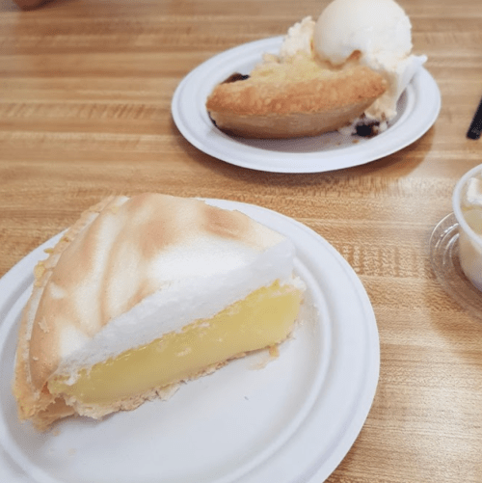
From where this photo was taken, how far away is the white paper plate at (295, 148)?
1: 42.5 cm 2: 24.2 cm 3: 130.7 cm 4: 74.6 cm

1

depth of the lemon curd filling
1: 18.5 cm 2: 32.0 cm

2

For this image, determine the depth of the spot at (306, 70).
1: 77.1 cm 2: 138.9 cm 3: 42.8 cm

3

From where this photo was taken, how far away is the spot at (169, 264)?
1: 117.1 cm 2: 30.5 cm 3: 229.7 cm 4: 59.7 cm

2

